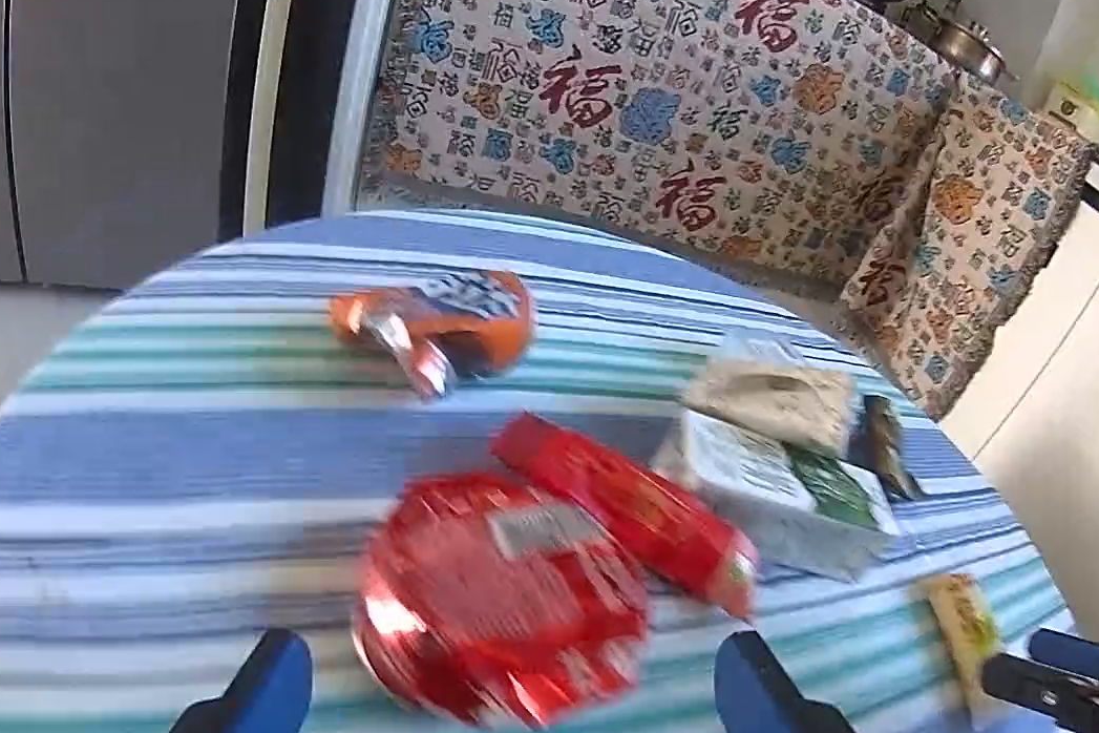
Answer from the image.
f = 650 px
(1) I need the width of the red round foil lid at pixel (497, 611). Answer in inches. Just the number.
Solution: 3.4
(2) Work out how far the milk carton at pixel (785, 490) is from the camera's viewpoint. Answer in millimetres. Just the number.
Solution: 267
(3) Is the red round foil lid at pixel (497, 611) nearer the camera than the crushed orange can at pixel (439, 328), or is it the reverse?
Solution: red round foil lid
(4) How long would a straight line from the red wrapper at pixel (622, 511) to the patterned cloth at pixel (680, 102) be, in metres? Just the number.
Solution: 0.887
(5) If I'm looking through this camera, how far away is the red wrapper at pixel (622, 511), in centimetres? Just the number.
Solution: 25.4
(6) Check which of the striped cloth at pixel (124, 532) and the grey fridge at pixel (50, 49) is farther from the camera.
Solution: grey fridge
